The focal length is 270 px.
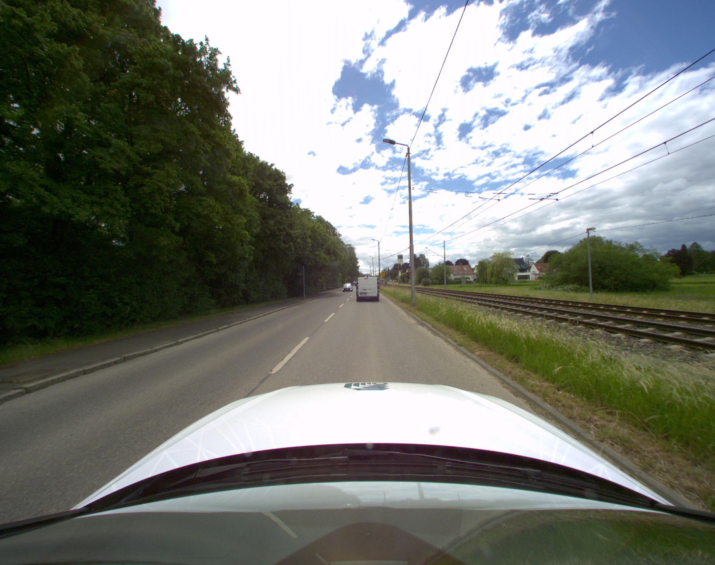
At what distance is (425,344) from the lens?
6.62 m

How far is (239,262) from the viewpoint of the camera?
16083 mm

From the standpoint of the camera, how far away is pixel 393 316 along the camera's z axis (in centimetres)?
1189

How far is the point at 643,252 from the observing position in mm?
42499

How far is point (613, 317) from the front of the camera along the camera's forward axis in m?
9.23

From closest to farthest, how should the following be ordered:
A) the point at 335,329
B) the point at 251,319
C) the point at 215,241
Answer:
the point at 335,329 → the point at 251,319 → the point at 215,241

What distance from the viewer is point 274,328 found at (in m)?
9.53

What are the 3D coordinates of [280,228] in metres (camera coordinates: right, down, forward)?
(-6.14, -3.87, 19.99)

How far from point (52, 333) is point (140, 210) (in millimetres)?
5104

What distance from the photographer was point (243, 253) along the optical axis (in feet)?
51.7

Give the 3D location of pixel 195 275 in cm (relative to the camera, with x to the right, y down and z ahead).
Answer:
(-919, -29, 1472)

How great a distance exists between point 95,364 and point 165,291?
8.19 meters

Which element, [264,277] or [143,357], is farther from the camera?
[264,277]

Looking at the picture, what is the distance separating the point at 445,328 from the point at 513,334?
10.1 ft

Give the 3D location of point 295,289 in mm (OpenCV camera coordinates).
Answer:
(-8662, 1103, 34465)

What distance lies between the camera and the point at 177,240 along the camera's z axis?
10149mm

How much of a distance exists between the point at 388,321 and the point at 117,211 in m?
9.23

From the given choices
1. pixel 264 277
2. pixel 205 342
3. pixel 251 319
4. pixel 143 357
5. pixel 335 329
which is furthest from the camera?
pixel 264 277

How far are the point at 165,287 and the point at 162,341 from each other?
5.95m

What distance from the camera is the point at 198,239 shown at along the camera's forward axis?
1260cm

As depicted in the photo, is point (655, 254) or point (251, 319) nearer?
point (251, 319)

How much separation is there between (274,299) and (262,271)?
4226 mm

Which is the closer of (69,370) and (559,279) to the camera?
(69,370)
